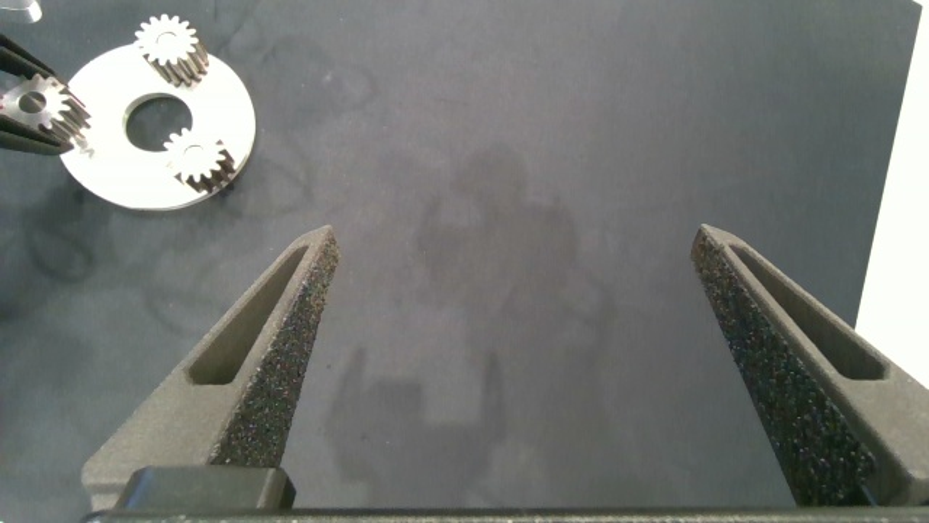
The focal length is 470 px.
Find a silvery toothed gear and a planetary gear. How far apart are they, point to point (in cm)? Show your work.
Silvery toothed gear: at (169, 44), depth ≈ 33.9 cm
Planetary gear: at (39, 103), depth ≈ 30.2 cm
Gap in the image plane ≈ 8.1 cm
Depth gap = 33.9 - 30.2 = 3.7 cm
Distance = √(gap in the image plane² + depth gap²) = √(8.1² + 3.7²) = 8.9 cm
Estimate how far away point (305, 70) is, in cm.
39.4
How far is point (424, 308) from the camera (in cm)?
36.9
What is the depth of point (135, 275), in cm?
34.0
